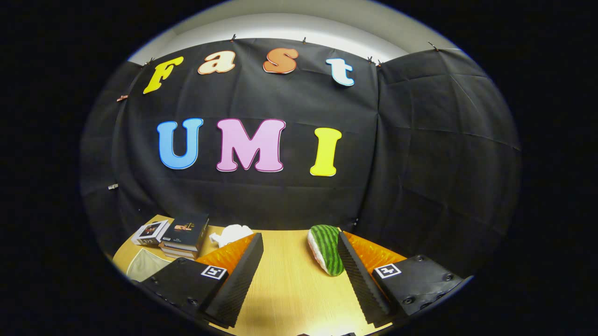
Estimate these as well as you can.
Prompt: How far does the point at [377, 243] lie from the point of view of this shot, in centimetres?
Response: around 83.4 centimetres

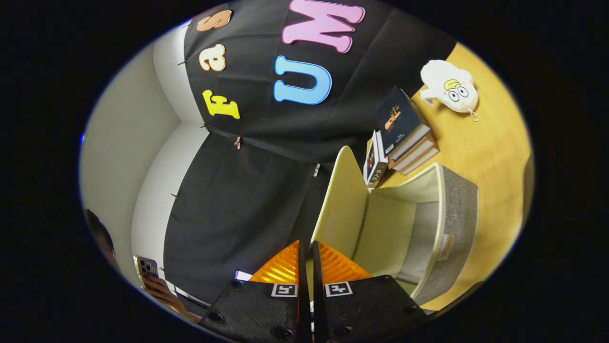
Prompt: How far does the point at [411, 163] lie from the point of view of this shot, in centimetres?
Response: around 38.8 centimetres

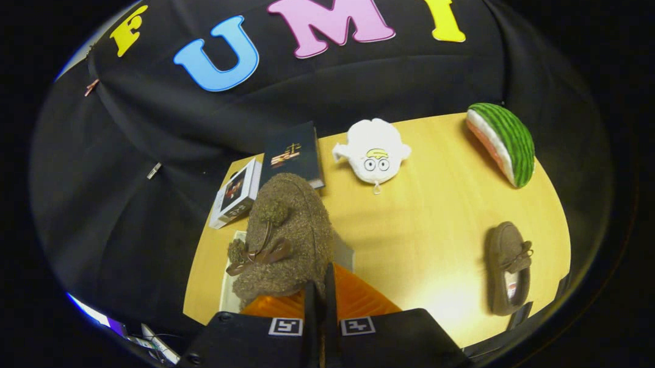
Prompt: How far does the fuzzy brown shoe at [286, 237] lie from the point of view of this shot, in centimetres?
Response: around 12.6 centimetres

